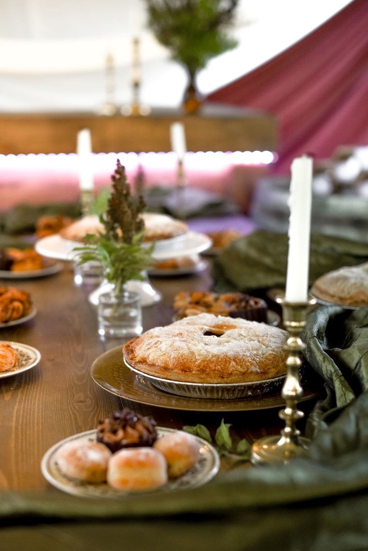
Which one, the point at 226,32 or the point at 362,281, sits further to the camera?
the point at 226,32

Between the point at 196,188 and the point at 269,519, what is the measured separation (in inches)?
113

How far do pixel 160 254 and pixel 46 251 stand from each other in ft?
0.95

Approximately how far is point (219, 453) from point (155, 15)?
297cm

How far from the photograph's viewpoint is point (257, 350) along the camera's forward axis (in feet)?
3.15

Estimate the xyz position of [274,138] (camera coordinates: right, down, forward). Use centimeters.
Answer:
(48, -73, 354)

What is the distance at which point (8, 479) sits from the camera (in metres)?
0.78

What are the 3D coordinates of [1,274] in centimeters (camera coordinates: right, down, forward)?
(-51, 0, 189)

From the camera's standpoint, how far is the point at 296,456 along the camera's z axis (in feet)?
2.56

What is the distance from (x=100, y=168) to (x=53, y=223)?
1.03 metres

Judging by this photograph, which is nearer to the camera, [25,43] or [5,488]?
[5,488]

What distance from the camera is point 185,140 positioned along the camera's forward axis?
3389 millimetres

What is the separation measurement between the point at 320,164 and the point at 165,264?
152cm

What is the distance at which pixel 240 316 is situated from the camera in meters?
1.32

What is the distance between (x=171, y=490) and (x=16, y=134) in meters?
2.84

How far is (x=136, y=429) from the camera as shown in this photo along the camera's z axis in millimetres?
773

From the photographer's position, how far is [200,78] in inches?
198

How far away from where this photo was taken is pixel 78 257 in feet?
5.59

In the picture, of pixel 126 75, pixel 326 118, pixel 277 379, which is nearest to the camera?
pixel 277 379

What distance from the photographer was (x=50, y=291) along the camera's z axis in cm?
180

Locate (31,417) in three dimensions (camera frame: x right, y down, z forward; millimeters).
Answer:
(-220, 204, 967)

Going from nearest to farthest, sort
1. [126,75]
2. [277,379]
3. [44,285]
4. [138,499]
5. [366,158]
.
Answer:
[138,499] < [277,379] < [44,285] < [366,158] < [126,75]
